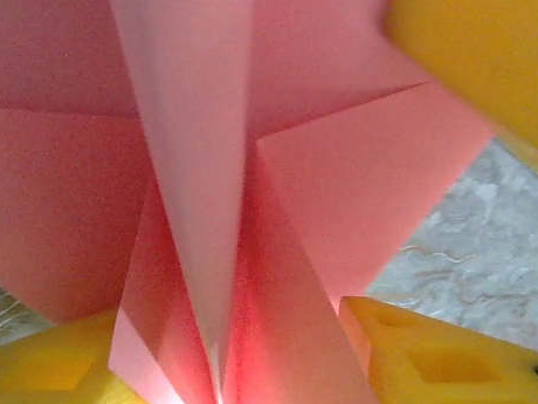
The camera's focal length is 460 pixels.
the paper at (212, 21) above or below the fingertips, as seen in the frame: Above.
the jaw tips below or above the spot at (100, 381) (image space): Above.
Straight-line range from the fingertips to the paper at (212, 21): 5.9 centimeters.
